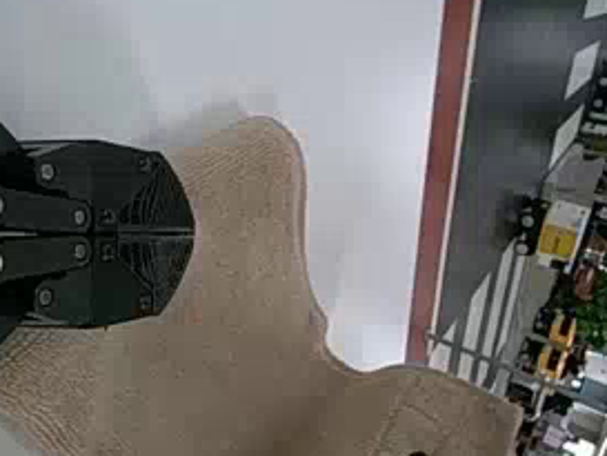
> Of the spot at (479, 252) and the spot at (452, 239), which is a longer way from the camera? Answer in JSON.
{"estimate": "spot at (479, 252)"}
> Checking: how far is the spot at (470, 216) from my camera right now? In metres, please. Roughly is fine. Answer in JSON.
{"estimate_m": 3.7}
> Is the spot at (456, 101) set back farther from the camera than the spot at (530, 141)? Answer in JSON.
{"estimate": false}
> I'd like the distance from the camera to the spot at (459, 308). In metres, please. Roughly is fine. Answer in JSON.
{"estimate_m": 4.2}
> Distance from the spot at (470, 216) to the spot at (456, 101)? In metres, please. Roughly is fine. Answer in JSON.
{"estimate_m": 1.2}
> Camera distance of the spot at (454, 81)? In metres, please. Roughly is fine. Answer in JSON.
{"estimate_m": 2.7}
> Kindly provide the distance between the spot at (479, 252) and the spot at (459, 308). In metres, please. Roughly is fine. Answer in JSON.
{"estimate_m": 0.5}
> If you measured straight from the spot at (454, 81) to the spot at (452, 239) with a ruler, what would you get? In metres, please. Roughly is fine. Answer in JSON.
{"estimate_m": 1.3}
